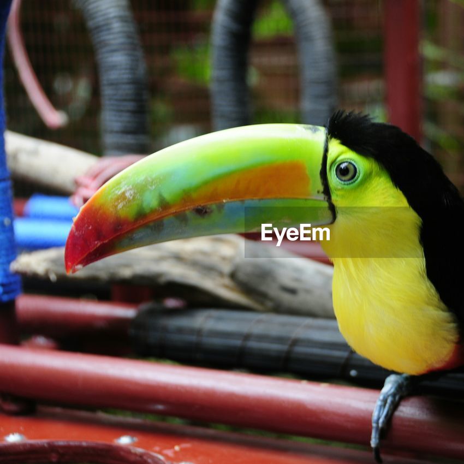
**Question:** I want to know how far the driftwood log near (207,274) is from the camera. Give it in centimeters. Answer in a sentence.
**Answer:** It's roughly 76.2 cm from the lens.

